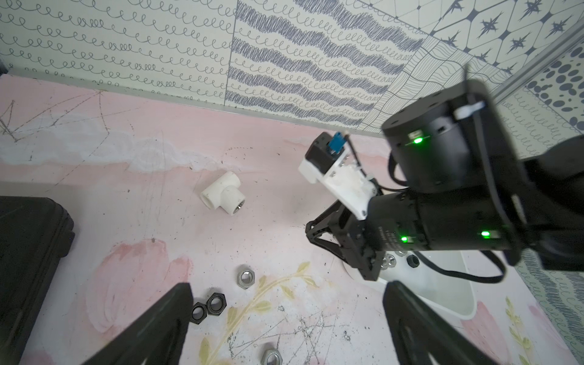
Can you see whether the spot at pixel <191, 58> or the spot at pixel <427, 320> is farther from the camera? Tell me briefly.
the spot at pixel <191, 58>
Distance from camera: which is greater, the spot at pixel <159, 204> or the spot at pixel <425, 313>? Tell me briefly.
It would be the spot at pixel <159, 204>.
Range to the spot at pixel <299, 257>? I need it in cm. Tell me briefly.
34.5 cm from the camera.
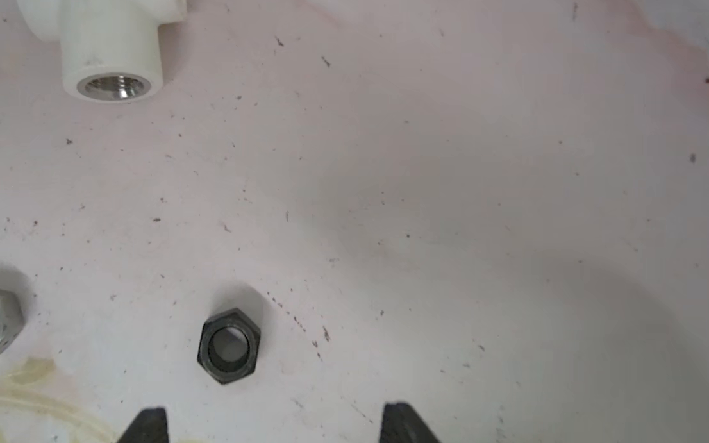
Can you see whether the spot at pixel <396, 159> or the spot at pixel <130, 52> is farther from the camera? Tell me briefly.
the spot at pixel <396, 159>
Distance from camera: which is greater, the spot at pixel <449, 190> or the spot at pixel <176, 306>? Tell me briefly.
It would be the spot at pixel <449, 190>.
Range to the spot at pixel <250, 428>? I need it in cm. Tell me briefly.
18.3 cm from the camera.
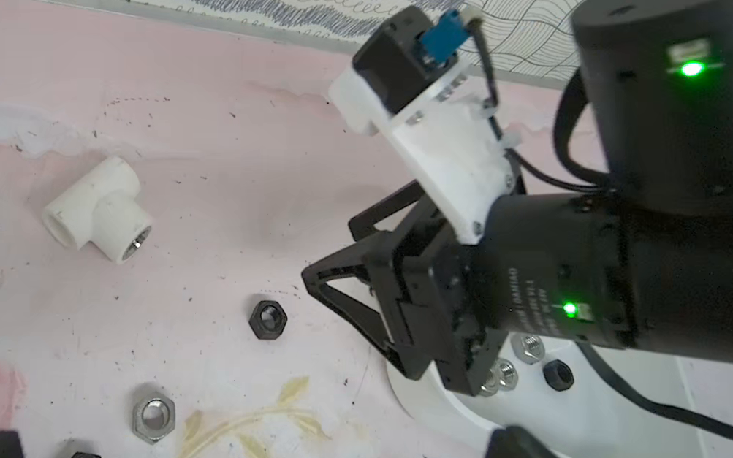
Can you see whether the spot at pixel <16, 0> or the spot at pixel <308, 3> is farther from the camera? Tell me briefly.
the spot at pixel <308, 3>
Distance from camera: which is greater, the spot at pixel <43, 293> or the spot at pixel <253, 198>? Tell me briefly.
It would be the spot at pixel <253, 198>.
Range to the spot at pixel <146, 176>? I need it in cm. Tell me briefly.
35.4 cm from the camera.
